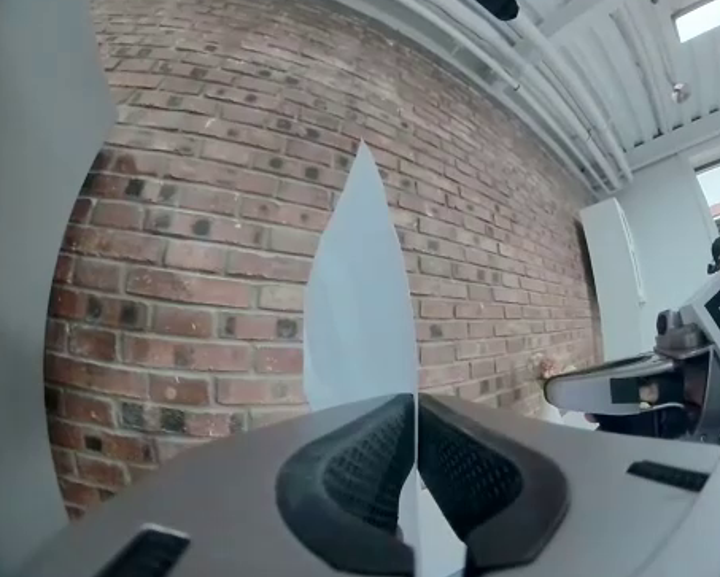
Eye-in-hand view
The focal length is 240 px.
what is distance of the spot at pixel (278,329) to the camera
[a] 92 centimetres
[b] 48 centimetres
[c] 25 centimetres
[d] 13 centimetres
[b]
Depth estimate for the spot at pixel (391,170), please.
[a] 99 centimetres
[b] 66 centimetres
[b]
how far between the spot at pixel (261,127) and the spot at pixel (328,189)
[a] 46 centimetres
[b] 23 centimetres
[b]
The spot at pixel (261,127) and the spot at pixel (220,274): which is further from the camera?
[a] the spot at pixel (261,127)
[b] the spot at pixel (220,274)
[a]
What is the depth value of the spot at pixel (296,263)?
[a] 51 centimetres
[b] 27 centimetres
[a]
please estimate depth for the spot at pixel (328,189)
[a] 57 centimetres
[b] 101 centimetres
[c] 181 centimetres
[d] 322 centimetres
[a]
